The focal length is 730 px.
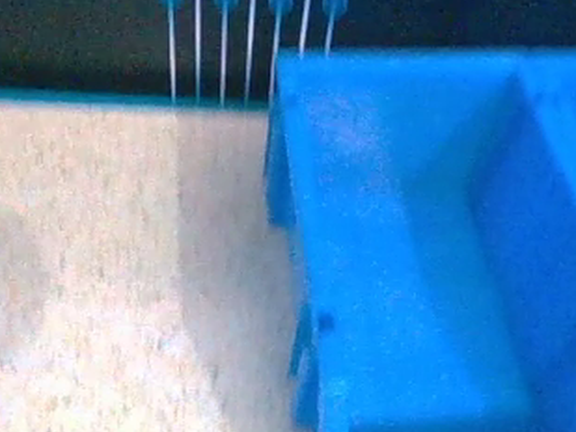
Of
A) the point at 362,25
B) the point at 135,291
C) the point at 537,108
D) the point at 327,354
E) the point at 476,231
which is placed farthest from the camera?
the point at 362,25

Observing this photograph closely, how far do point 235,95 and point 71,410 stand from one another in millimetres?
269

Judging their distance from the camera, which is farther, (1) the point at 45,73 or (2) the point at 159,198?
(1) the point at 45,73

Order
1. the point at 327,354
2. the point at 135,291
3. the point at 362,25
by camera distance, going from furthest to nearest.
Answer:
the point at 362,25, the point at 135,291, the point at 327,354

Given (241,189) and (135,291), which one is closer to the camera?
(135,291)

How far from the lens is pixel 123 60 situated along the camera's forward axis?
1.734ft

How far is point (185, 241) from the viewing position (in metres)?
0.463

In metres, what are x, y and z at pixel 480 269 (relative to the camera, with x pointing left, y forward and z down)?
(-0.122, 0.463, 0.034)

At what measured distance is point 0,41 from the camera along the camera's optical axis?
0.513 m

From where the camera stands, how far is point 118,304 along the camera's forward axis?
16.99 inches

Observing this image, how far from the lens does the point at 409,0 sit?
494 mm

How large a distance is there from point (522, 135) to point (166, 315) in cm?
23.1

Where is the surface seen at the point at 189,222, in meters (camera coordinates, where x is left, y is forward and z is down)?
(0.065, 0.473, 0.004)

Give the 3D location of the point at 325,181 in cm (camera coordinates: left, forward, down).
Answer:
(-2.5, 48.4, -2.3)

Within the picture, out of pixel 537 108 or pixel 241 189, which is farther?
pixel 241 189

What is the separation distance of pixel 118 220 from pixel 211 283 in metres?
0.077

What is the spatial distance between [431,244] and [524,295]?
0.077 meters

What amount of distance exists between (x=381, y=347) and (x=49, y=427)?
19.0 cm

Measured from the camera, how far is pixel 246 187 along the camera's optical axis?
0.495m

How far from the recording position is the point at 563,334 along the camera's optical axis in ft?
1.210

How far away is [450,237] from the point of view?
477mm

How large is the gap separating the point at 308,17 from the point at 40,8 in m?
0.184

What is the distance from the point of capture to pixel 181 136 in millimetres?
518
